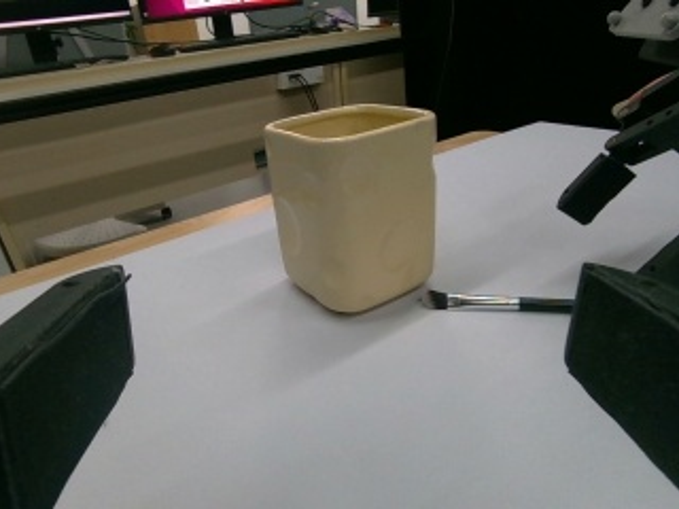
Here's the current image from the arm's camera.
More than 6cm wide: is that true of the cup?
Yes.
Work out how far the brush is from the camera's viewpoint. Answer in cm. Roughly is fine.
27cm.
